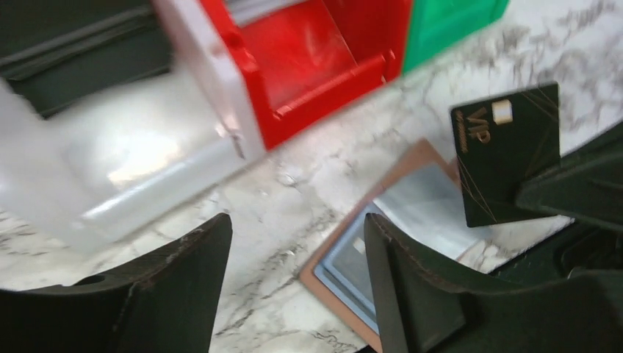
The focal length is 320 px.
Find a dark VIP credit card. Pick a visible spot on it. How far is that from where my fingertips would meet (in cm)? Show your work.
Where the fingertips would meet: pixel (299, 220), depth ~ 14.9 cm
Dark VIP credit card: pixel (505, 126), depth ~ 17.7 cm
Ahead = object depth - fingertip depth = 17.7 - 14.9 = 2.8 cm
Right of the fingertips ~ 11.4 cm
Down from the fingertips ~ -4.9 cm
Total distance = sqrt(ahead**2 + right**2 + down**2) = sqrt(2.8**2 + 11.4**2 + (-4.9)**2) = 12.7 cm
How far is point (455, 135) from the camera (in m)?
0.181
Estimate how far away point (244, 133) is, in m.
0.185
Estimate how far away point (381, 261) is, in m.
0.116
